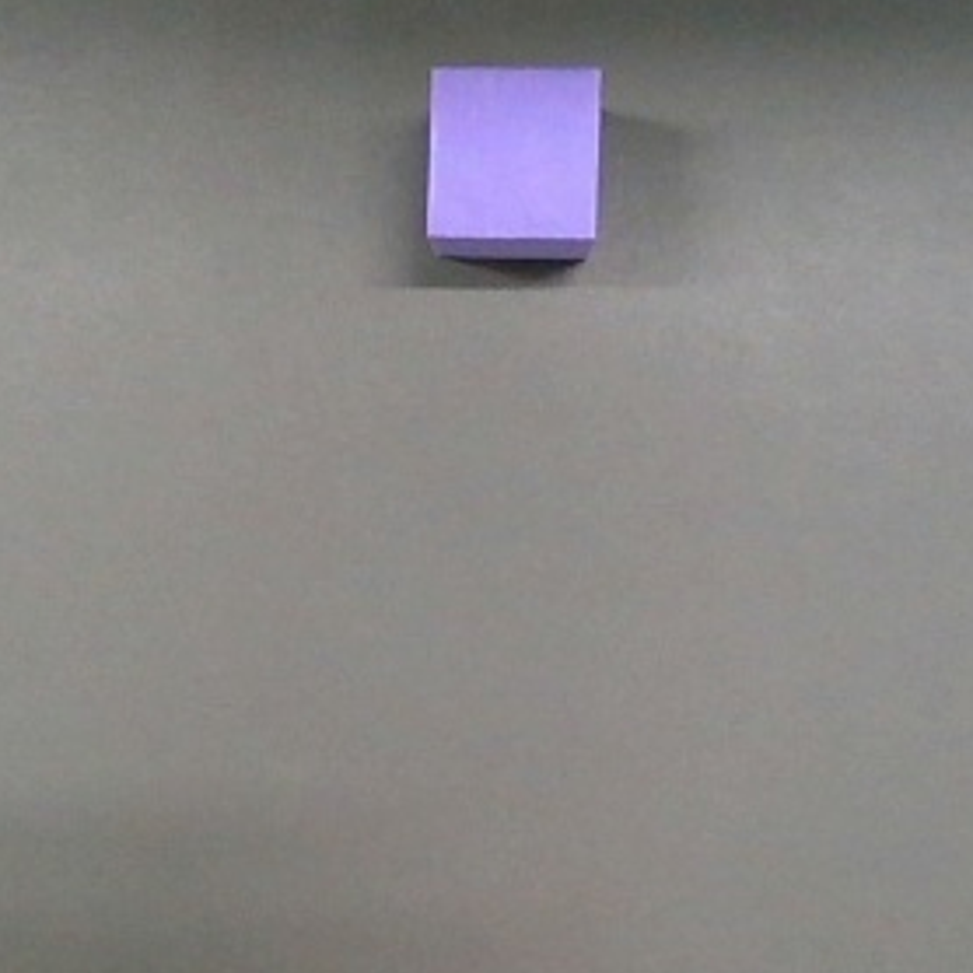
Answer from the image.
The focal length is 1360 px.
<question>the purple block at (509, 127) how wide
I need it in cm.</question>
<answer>Roughly 5.9 centimetres.</answer>
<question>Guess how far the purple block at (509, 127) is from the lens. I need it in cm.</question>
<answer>Roughly 48.8 centimetres.</answer>
